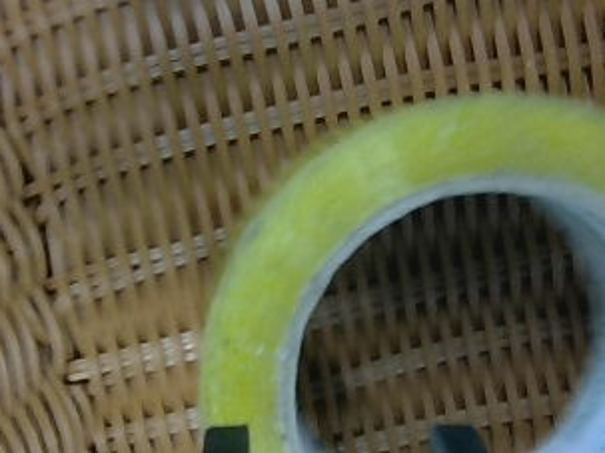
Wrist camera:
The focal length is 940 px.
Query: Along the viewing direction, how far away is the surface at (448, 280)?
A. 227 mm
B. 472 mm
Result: A
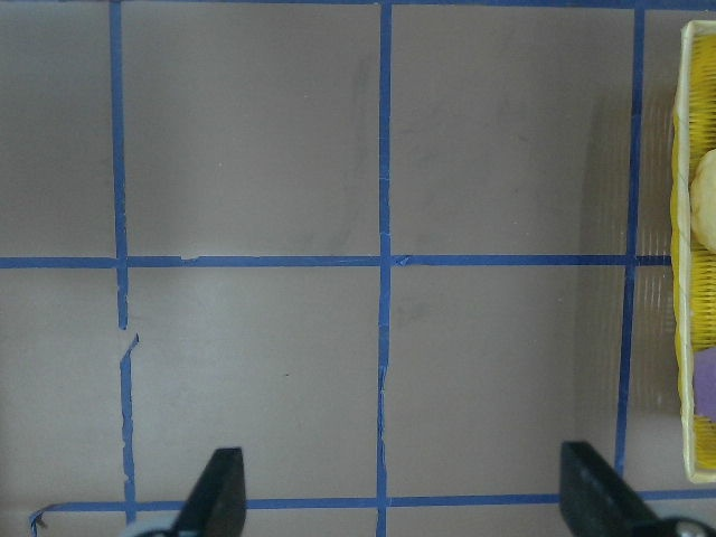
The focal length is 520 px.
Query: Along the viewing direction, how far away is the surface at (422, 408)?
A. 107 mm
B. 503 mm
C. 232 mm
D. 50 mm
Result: B
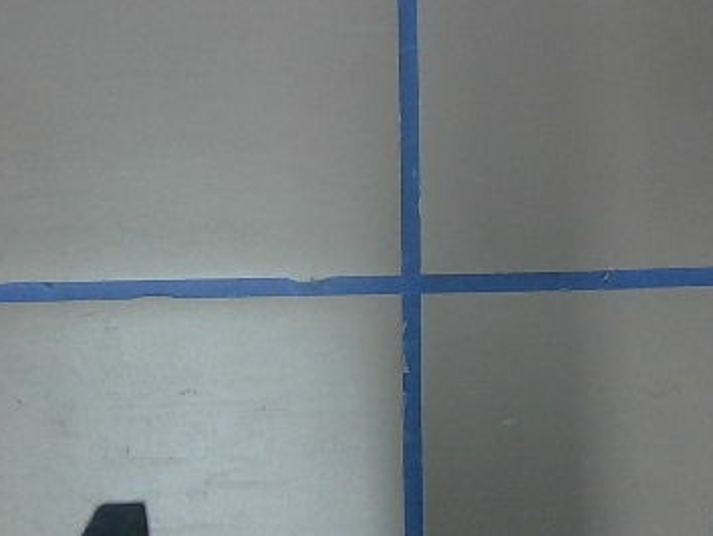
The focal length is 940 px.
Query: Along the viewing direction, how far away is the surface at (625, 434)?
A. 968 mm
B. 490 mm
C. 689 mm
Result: B
